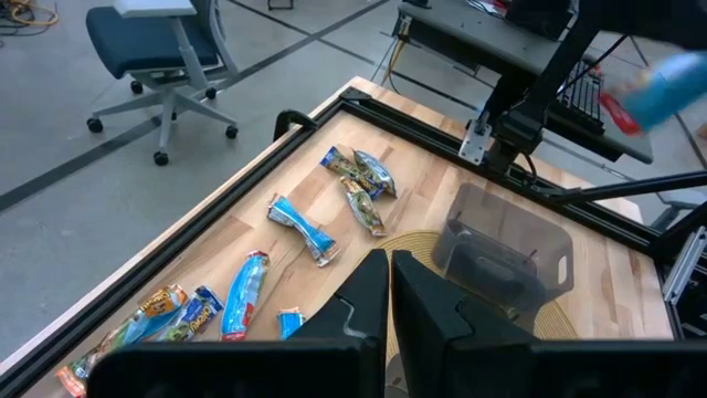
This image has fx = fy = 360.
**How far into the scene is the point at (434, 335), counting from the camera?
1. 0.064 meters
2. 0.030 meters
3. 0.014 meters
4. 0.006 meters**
1. 0.064 meters

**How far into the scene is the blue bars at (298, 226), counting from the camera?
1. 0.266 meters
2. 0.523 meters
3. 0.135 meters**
2. 0.523 meters

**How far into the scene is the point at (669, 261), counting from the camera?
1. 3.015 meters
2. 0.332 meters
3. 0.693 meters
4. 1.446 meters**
3. 0.693 meters

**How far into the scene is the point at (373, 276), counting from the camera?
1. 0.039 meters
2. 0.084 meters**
2. 0.084 meters

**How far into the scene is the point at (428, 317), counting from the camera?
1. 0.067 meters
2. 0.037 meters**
1. 0.067 meters

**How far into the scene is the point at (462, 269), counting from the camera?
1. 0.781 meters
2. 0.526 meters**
2. 0.526 meters

